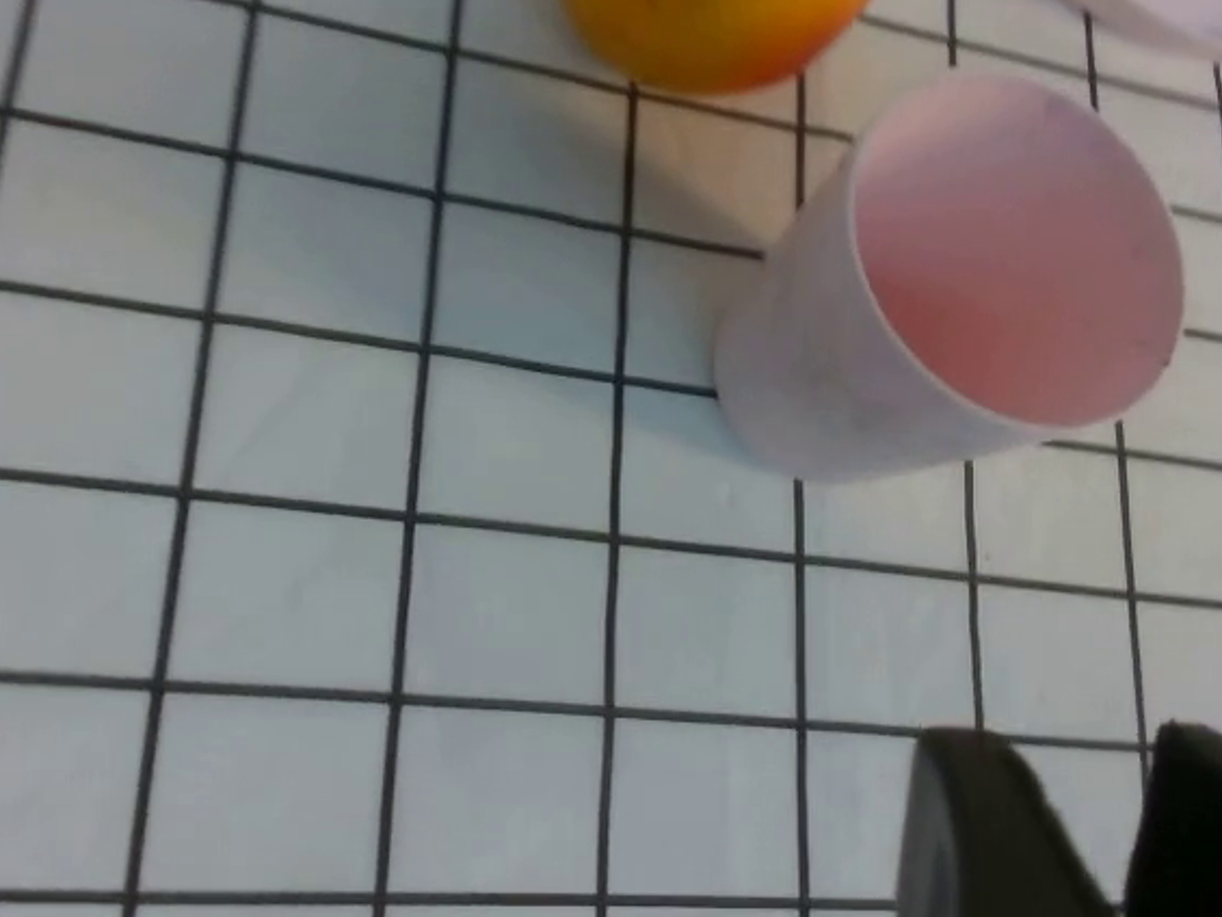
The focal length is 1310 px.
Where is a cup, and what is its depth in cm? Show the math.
Position in the image: (972, 293)
Opposite edges: (724, 320), (1168, 217)
Size in the image = √((1168 − 724)² + (320 − 217)²) = 456 px
Physical size ≈ 10.6 cm
Depth = focal length × physical size ÷ size in the image = 1310 × 10.6 ÷ 456 = 30.5 cm
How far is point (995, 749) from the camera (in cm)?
10.5
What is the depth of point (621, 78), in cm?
36.7
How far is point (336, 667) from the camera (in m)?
0.300
